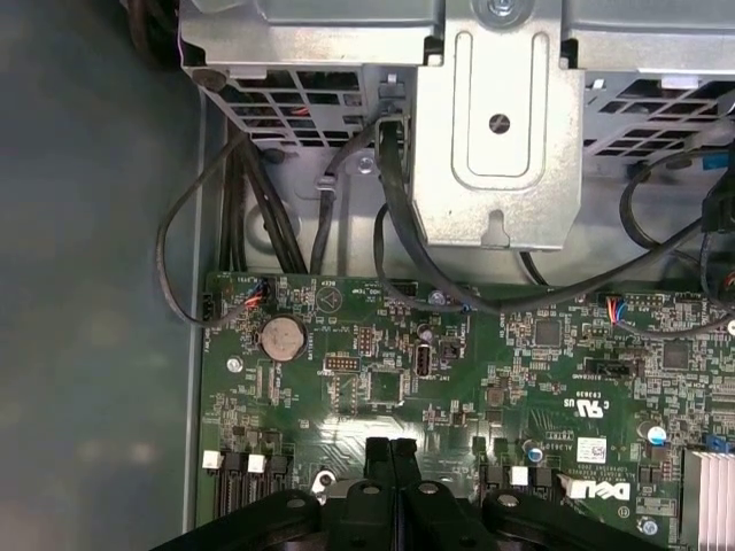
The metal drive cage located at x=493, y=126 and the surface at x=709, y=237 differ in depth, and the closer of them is the metal drive cage located at x=493, y=126.
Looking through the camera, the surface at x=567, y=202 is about 13.0 cm away.
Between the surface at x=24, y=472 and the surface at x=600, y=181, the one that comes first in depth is the surface at x=24, y=472.
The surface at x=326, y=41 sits 13.7 cm from the camera.
